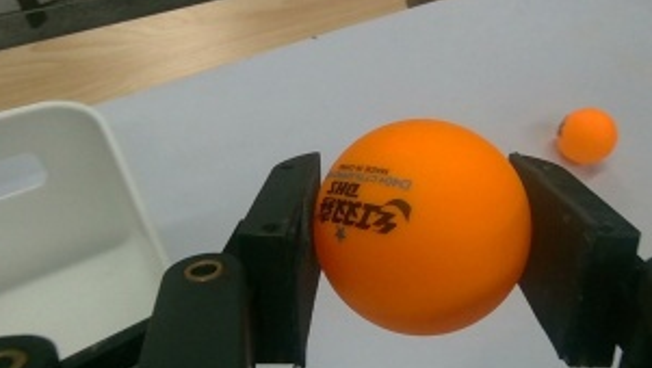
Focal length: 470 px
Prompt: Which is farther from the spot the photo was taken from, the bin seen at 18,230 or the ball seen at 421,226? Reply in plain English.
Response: Probably the bin.

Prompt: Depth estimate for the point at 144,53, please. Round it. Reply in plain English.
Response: About 39 cm from the camera.

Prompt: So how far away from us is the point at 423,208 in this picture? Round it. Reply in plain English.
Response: That's 8 cm.

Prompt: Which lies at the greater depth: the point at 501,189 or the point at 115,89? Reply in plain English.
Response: The point at 115,89.

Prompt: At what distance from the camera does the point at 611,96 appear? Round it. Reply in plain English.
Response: I'd say 39 cm.

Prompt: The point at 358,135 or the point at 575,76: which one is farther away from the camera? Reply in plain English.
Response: The point at 575,76.

